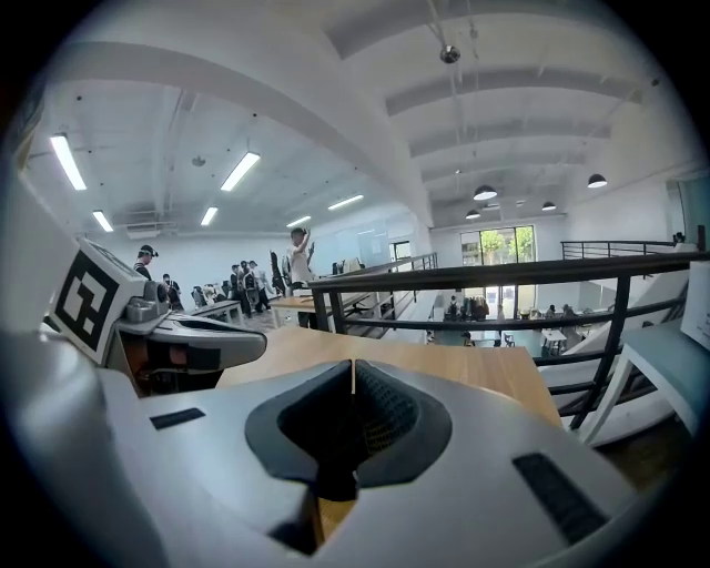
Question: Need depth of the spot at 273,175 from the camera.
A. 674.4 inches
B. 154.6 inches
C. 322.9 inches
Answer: B.

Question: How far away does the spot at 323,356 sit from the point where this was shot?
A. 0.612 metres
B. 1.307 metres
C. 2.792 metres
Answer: A.

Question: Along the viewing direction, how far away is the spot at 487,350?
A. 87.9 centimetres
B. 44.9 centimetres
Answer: B.

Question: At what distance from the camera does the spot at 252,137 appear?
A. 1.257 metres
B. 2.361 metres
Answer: B.

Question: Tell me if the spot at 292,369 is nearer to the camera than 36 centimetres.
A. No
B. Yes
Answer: A.

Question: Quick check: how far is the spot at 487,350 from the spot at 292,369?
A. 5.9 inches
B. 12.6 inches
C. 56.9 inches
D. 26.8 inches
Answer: D.

